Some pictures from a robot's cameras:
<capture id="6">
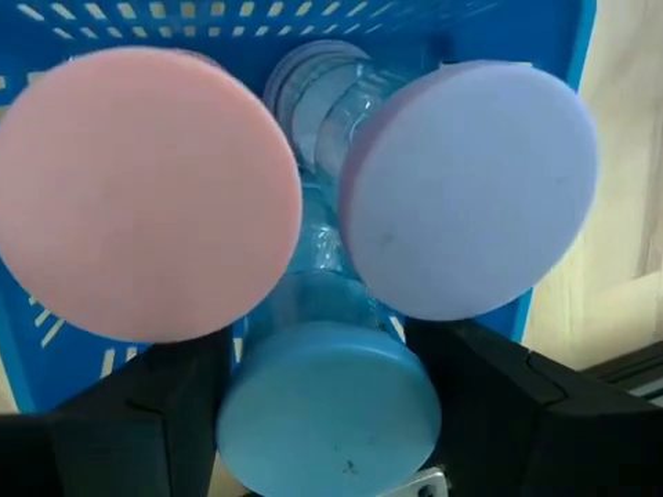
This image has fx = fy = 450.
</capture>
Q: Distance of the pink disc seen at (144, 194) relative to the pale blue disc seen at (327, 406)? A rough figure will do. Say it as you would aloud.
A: Two inches
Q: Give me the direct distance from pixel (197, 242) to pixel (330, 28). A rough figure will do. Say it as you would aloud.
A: Four inches
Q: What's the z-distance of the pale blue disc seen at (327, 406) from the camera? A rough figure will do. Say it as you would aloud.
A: Three inches
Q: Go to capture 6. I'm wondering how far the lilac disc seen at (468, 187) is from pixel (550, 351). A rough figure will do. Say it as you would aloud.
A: Eight inches
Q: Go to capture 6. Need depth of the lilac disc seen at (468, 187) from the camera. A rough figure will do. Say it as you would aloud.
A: Three inches
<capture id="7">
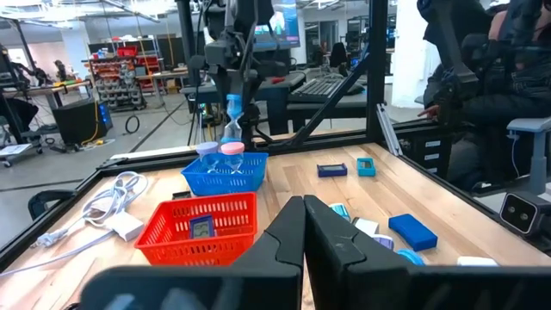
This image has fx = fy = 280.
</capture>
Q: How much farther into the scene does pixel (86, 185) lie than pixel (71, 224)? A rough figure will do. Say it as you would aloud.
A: Five inches
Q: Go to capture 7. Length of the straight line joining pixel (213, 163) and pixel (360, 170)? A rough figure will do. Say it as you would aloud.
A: Twelve inches
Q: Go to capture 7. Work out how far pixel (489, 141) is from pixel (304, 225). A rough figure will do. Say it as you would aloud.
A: Fifty-five inches
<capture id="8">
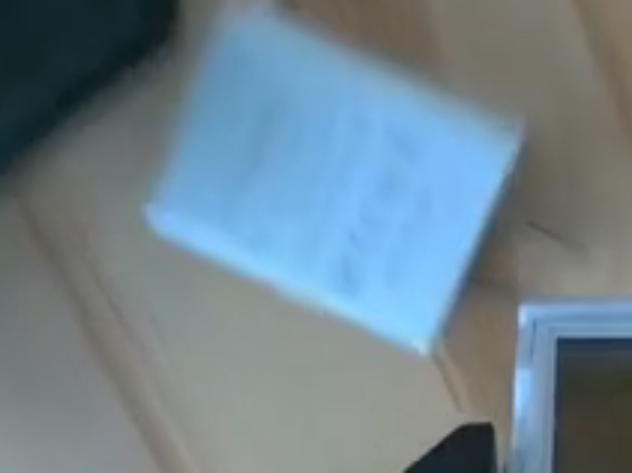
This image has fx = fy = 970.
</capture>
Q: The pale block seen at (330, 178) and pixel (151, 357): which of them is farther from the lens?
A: Pixel (151, 357)
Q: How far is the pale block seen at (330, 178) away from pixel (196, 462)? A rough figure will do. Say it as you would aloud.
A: Three inches
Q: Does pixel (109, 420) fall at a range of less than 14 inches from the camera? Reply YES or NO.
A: YES
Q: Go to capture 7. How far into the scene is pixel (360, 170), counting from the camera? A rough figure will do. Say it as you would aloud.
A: Twenty-three inches
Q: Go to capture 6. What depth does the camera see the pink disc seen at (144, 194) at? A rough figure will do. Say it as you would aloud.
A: Two inches
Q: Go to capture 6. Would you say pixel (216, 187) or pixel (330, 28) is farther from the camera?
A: Pixel (330, 28)
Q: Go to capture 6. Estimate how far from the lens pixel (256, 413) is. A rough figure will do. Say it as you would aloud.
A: Three inches
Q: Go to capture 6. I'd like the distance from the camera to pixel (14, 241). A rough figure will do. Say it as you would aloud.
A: Two inches
